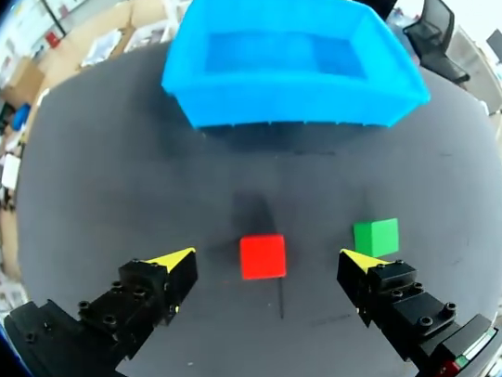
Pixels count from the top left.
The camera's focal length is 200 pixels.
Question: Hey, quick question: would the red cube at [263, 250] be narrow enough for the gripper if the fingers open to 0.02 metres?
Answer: no

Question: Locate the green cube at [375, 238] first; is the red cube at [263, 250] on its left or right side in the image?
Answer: left

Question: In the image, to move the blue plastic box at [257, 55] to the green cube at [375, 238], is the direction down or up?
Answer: down

